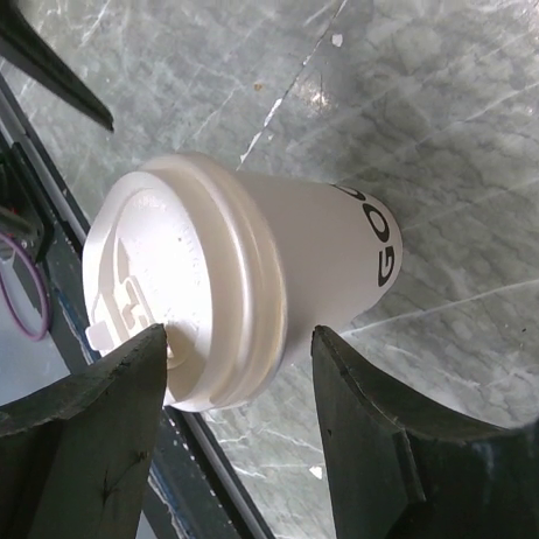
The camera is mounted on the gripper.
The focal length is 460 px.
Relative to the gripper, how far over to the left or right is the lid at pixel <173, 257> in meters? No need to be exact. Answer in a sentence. To be in line with the lid at pixel <173, 257>, the fingertips should slide 0.02 metres to the left.
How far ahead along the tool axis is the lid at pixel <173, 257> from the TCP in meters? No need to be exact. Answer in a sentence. In the pointing direction, the distance still to close between the jaws and the lid at pixel <173, 257> is 0.01 metres.
